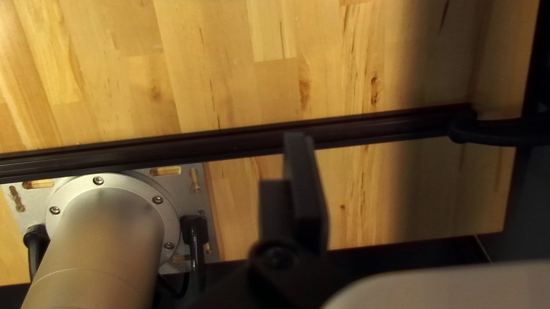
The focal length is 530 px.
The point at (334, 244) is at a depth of 21.4 in.
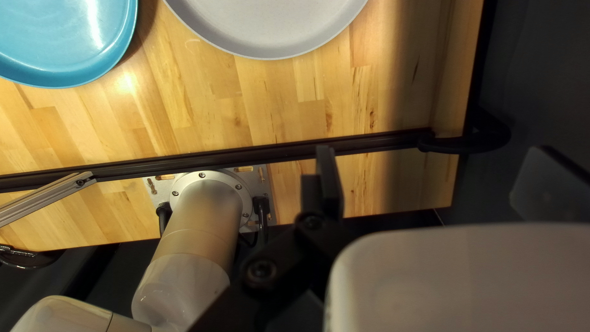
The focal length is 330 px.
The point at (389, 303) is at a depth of 2.5 in.
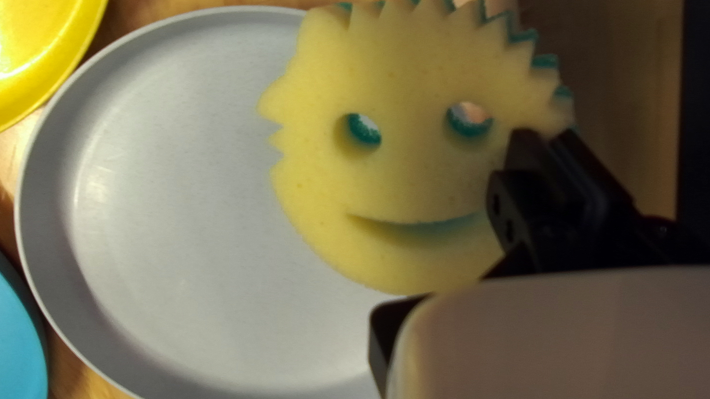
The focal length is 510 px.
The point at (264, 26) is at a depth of 9.3 in.
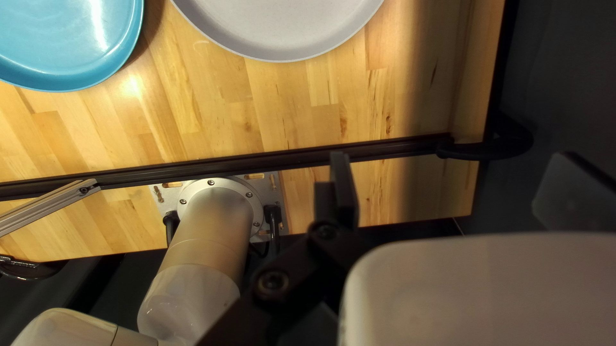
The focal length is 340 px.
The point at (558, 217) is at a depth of 5.2 in.
